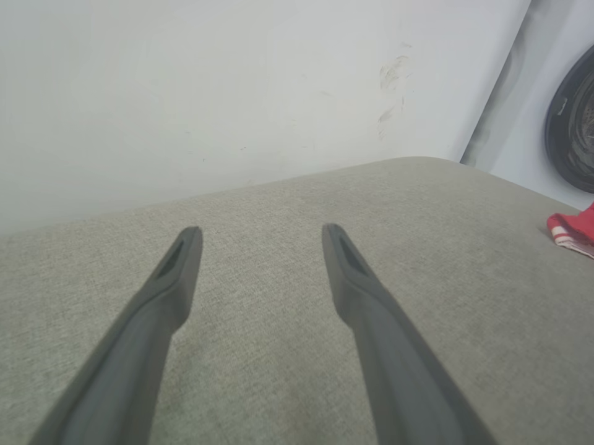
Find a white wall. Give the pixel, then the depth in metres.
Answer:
(128, 92), 0.364 metres

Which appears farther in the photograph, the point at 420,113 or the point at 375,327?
the point at 420,113

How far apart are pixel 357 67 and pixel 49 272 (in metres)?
0.594

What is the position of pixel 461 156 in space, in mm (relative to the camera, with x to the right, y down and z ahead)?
(557, -228, 1058)

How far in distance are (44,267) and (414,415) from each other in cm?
22.9

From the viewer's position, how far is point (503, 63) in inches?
36.01

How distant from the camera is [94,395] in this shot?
5.1 cm

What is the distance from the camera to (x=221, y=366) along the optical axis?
14.6 centimetres

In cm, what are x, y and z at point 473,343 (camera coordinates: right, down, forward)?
(10.2, 7.0, 18.3)

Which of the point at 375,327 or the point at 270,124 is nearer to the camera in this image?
the point at 375,327

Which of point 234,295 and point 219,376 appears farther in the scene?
point 234,295

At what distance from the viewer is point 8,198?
334 millimetres

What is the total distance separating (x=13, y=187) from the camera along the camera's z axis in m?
0.332

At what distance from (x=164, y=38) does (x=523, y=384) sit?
18.48 inches

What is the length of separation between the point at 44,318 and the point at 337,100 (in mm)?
576

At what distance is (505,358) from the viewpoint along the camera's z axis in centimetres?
17.8

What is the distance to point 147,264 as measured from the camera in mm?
199

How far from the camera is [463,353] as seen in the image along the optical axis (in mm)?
177
